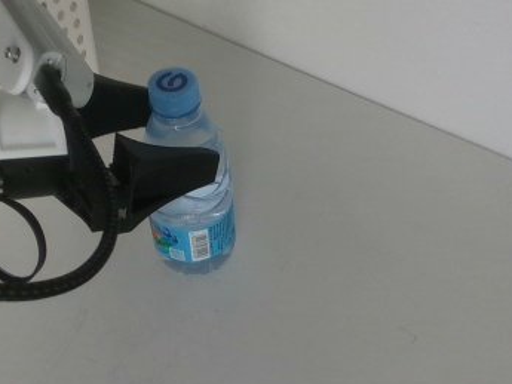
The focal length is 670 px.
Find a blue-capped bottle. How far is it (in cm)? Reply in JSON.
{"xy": [192, 223], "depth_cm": 47.4}
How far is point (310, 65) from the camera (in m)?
0.67
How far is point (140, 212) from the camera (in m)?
0.39
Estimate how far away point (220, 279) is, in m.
0.53
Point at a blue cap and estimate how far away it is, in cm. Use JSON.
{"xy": [172, 83], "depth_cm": 41.2}
